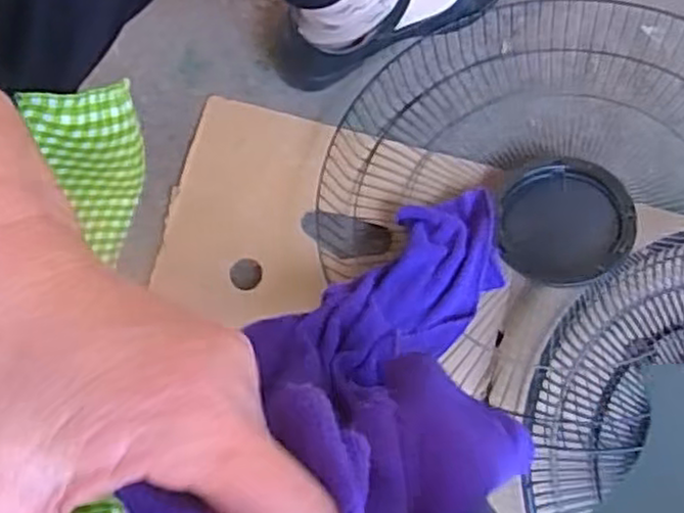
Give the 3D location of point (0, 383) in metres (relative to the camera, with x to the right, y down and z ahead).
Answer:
(-0.078, 0.029, 0.170)

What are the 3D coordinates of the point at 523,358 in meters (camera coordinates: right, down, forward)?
(0.160, 0.090, 0.639)

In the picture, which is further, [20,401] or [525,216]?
[525,216]

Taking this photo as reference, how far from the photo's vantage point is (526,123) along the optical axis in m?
0.688

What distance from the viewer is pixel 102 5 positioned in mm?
341

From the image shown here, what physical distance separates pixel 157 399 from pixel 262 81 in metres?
0.556

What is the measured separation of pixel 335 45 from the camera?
624 mm

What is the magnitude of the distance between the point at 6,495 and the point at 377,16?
51.3 cm

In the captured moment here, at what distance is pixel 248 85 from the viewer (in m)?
0.681

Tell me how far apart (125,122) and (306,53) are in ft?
0.827

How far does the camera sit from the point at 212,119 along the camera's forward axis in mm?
672

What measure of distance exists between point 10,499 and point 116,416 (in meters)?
0.032

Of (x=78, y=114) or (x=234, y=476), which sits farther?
(x=78, y=114)

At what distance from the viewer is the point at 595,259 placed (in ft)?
1.991

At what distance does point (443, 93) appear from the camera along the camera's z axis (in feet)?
2.285

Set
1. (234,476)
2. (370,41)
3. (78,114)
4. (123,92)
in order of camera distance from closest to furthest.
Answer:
(234,476) < (78,114) < (123,92) < (370,41)

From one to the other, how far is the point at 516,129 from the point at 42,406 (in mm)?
591

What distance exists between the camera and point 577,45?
0.684 m

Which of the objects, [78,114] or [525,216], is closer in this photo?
[78,114]

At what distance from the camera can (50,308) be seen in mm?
181

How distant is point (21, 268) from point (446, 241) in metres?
0.453

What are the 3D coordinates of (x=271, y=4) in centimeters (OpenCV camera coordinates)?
(-6.6, -23.7, 69.0)

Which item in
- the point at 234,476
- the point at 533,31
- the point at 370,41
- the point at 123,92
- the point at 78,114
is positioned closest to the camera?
the point at 234,476
